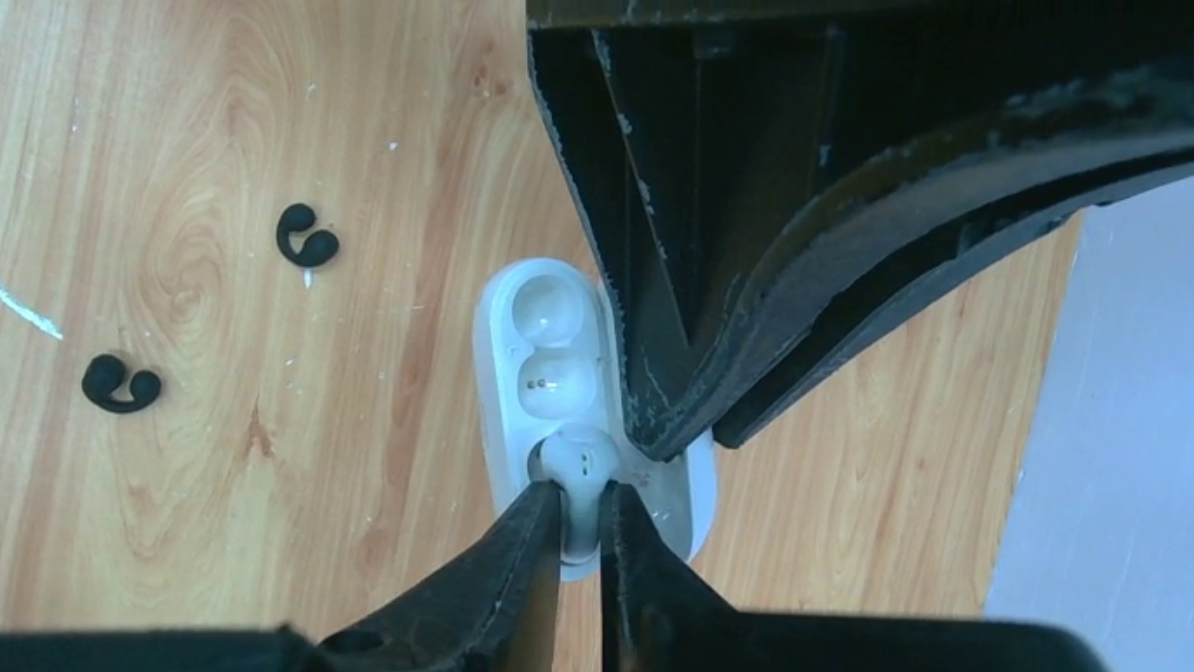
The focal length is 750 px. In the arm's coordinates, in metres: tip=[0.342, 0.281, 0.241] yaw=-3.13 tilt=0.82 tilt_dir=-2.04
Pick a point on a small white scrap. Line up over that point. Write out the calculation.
Small white scrap: pixel (20, 309)
Where the gripper would land: (377, 381)
Error right in the image ≈ -0.135 m
Error up in the image ≈ 0.038 m
Image right, in the arm's axes = (cos(yaw), sin(yaw)) = (cos(-3.13), sin(-3.13)) = (-1.000, -0.012)
Image up, in the arm's axes = (-sin(yaw), cos(yaw)) = (0.012, -1.000)
Move = error right × image right + error up × image up = -0.135 × (-1.000, -0.012) + 0.038 × (0.012, -1.000) = (0.135, -0.036) m
Goal = tip + move = (0.342, 0.281) + (0.135, -0.036) = (0.477, 0.245) m
Distance to move = √(0.135² + (-0.036)²) = 0.140 m
Lined up before moving (within 0.02 m)? 0.140 ≥ 0.02, so no
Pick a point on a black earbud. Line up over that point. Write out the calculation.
Black earbud: pixel (322, 244)
Where the gripper would land: (377, 381)
Error right in the image ≈ -0.020 m
Error up in the image ≈ 0.062 m
Image right, in the arm's axes = (cos(yaw), sin(yaw)) = (cos(-3.13), sin(-3.13)) = (-1.000, -0.012)
Image up, in the arm's axes = (-sin(yaw), cos(yaw)) = (0.012, -1.000)
Move = error right × image right + error up × image up = -0.020 × (-1.000, -0.012) + 0.062 × (0.012, -1.000) = (0.021, -0.062) m
Goal = tip + move = (0.342, 0.281) + (0.021, -0.062) = (0.363, 0.219) m
Distance to move = √(0.021² + (-0.062)²) = 0.065 m
Lined up before moving (within 0.02 m)? 0.065 ≥ 0.02, so no
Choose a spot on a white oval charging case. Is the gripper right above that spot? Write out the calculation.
White oval charging case: pixel (543, 314)
Where the gripper would land: (377, 381)
Error right in the image ≈ 0.000 m
Error up in the image ≈ 0.037 m
Image right, in the arm's axes = (cos(yaw), sin(yaw)) = (cos(-3.13), sin(-3.13)) = (-1.000, -0.012)
Image up, in the arm's axes = (-sin(yaw), cos(yaw)) = (0.012, -1.000)
Move = error right × image right + error up × image up = 0.000 × (-1.000, -0.012) + 0.037 × (0.012, -1.000) = (0.000, -0.037) m
Goal = tip + move = (0.342, 0.281) + (0.000, -0.037) = (0.342, 0.244) m
Distance to move = √(0.000² + (-0.037)²) = 0.037 m
Lined up (within 0.02 m)? 0.037 ≥ 0.02, so no
